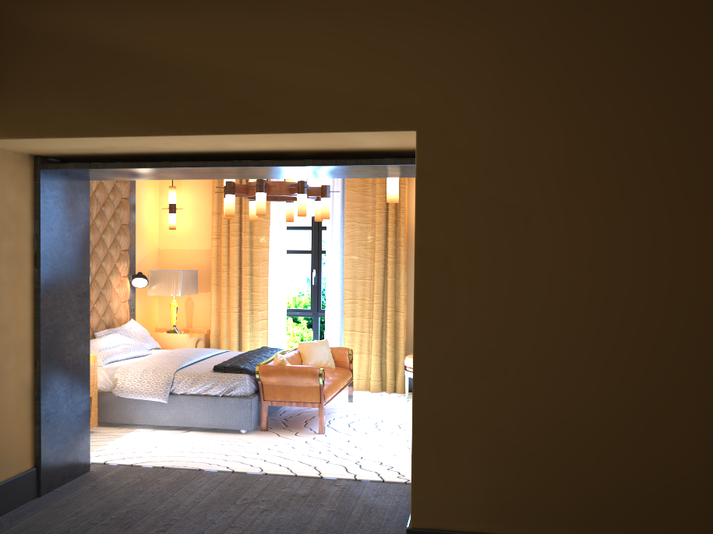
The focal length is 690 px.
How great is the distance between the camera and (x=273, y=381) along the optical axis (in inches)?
242

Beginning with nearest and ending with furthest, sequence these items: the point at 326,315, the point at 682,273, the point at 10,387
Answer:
1. the point at 682,273
2. the point at 10,387
3. the point at 326,315

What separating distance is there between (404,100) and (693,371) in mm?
1910

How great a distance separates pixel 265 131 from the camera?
142 inches

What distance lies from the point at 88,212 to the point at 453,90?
2.90 m

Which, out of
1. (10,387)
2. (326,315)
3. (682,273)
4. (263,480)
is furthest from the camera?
(326,315)

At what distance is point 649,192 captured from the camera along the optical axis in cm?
328

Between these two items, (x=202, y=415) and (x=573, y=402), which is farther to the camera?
(x=202, y=415)

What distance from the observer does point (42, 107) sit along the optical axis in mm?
3813

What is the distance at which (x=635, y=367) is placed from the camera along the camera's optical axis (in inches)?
129

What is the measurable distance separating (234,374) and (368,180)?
10.2 ft

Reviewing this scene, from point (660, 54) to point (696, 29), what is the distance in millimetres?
189

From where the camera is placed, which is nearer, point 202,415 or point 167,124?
point 167,124

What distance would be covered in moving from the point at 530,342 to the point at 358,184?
5.11 m

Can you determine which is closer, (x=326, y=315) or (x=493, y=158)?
(x=493, y=158)

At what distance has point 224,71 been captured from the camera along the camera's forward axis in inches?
143

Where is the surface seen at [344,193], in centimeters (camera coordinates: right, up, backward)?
(-14, 89, -836)

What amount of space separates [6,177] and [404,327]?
4.90 m

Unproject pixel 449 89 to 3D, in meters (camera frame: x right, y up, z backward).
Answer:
(0.46, 0.88, -3.44)

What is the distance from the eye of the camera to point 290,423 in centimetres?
650

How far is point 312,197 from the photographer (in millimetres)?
6819

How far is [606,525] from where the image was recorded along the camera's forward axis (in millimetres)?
3312

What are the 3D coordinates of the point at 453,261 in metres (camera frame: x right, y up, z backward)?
(0.48, 0.03, -3.44)
